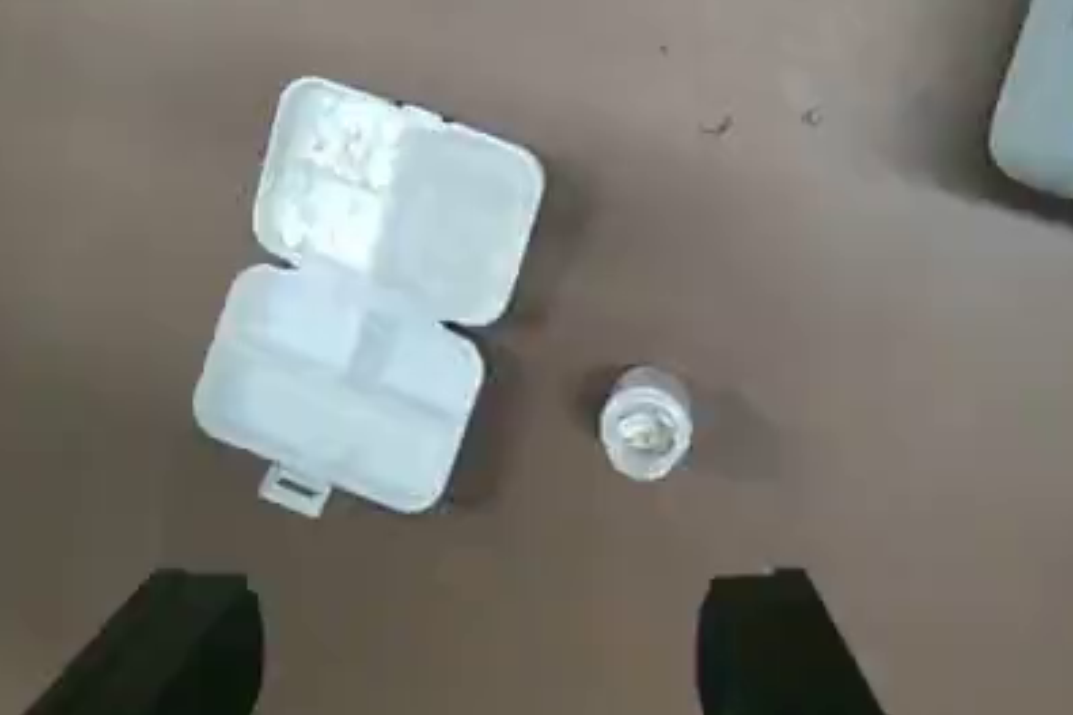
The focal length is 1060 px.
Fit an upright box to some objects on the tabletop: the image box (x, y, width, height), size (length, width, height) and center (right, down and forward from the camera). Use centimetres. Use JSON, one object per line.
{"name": "small white bottle", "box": [600, 367, 93, 114], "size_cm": [3.1, 3.0, 4.9], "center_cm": [4.3, 2.3, 40.4]}
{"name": "white plastic bin", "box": [193, 79, 350, 438], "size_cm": [16.2, 11.0, 2.5], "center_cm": [-6.9, -2.1, 42.5]}

